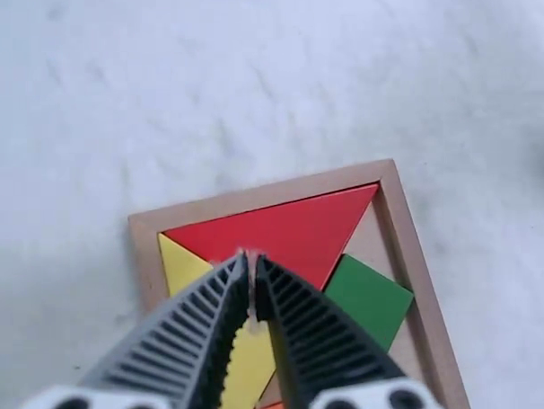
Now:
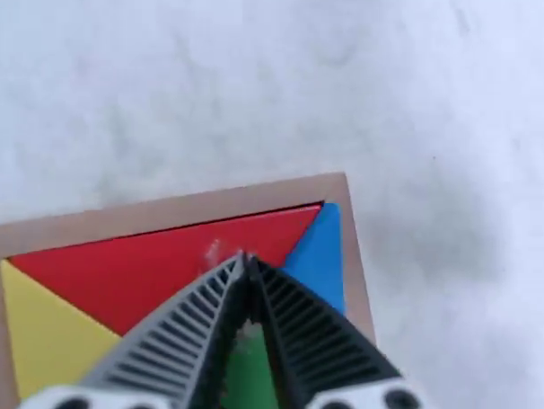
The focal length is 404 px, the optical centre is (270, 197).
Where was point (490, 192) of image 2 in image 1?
[511, 169]
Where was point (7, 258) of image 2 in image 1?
[162, 232]
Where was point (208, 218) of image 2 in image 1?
[295, 198]
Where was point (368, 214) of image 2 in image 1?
[414, 191]
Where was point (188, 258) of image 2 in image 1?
[284, 226]
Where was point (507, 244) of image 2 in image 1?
[531, 210]
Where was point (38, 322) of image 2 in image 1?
[185, 275]
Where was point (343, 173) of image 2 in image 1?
[391, 160]
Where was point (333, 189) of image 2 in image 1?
[385, 171]
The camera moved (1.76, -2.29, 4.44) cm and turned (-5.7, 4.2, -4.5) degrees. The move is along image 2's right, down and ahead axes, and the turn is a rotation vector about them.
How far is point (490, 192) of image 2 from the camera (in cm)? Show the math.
Match in image 1: (511, 169)
Lens distortion: small
Corrected for the turn = (511, 169) rotated by (5.7, -4.2, 4.5) degrees = (477, 148)
Parallax in y = 148 − 192 = -44 px
Pixels from centre = 148 − 197 = -49 px
Depth = (focal length × move down − pixels from centre × move ahead) ÷ parallax = (404 × (-2.29) − (-49) × 4.44) ÷ (-44) = (-925.16 − (-217.56)) ÷ (-44) = -707.6 ÷ (-44) = 16.1 cm
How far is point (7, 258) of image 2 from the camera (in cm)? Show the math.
Match in image 1: (162, 232)
Lens distortion: small
Corrected for the turn = (162, 232) rotated by (5.7, -4.2, 4.5) degrees = (129, 182)
Parallax in x = 129 − 7 = 122 px
Pixels from centre = 129 − 270 = -141 px
Depth = (focal length × move right − pixels from centre × move ahead) ÷ parallax = (404 × 1.76 − (-141) × 4.44) ÷ 122 = (711.04 − (-626.04)) ÷ 122 = 1337.08 ÷ 122 = 11.0 cm
